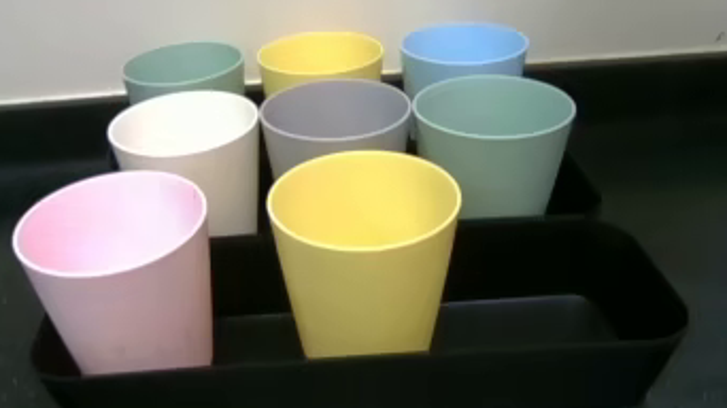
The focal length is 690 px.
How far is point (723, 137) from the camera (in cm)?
50.2
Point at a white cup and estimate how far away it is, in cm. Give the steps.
Position in the image: (181, 134)
Edge pixels: (120, 163), (258, 163)
Size in the image = 258 - 120 = 138 px
Real size ≈ 7.2 cm
Distance = focal length × real size / size in the image = 690 × 7.2 / 138 = 36.0 cm
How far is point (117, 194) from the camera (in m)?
0.32
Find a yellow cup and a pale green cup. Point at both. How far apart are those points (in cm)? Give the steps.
Yellow cup: pixel (362, 205), depth ≈ 31.7 cm
Pale green cup: pixel (494, 117), depth ≈ 40.0 cm
Difference across the image ≈ 10.1 cm
Depth difference = 40.0 - 31.7 = 8.3 cm
Distance = √(difference across the image² + depth difference²) = √(10.1² + 8.3²) = 13.1 cm
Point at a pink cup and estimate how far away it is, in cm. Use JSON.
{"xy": [111, 234], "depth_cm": 32.0}
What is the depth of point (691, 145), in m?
0.49
